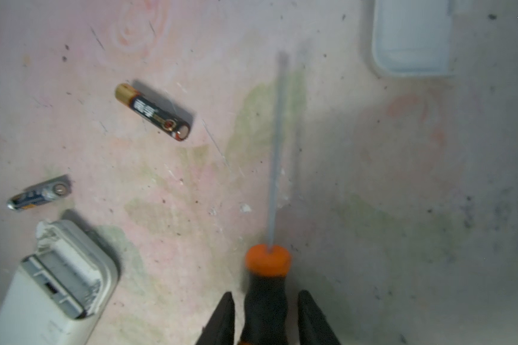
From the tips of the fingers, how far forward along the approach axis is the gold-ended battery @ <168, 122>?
approx. 4.2 centimeters
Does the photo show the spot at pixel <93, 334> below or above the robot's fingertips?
below
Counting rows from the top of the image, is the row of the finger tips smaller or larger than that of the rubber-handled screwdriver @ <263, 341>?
smaller
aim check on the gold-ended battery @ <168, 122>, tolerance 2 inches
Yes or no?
no
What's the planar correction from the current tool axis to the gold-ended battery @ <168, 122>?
left by 4.6 centimeters / up by 6.9 centimeters
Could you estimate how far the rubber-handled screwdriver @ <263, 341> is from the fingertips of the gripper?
approx. 1.6 centimeters
